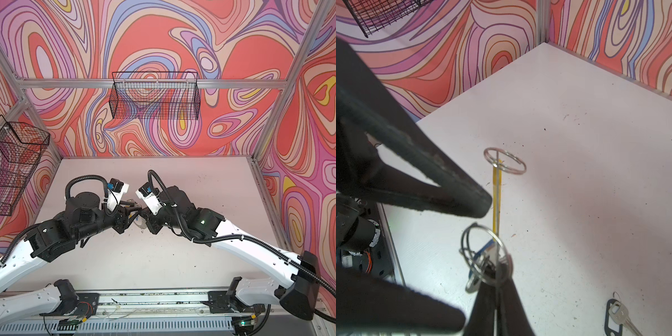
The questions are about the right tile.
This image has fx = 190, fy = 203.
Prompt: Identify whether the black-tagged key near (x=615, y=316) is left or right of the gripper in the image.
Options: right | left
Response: right

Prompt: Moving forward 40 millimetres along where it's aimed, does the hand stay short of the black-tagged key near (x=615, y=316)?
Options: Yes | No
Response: Yes

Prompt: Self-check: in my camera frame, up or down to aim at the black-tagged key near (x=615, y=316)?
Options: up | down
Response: down

